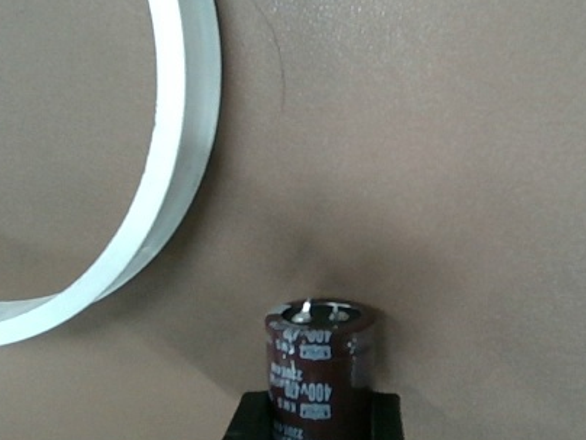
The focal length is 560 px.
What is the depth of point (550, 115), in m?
0.149
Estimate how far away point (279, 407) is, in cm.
14.4
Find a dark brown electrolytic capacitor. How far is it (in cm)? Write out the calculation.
Location: (316, 389)
Opposite edges: (268, 392), (370, 397)
Size in the image = √((370 - 268)² + (397 - 392)²) = 102 px
Real size ≈ 2.6 cm
Depth = focal length · real size / size in the image = 560 · 2.6 / 102 = 14.3 cm
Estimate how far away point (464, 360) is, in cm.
16.5
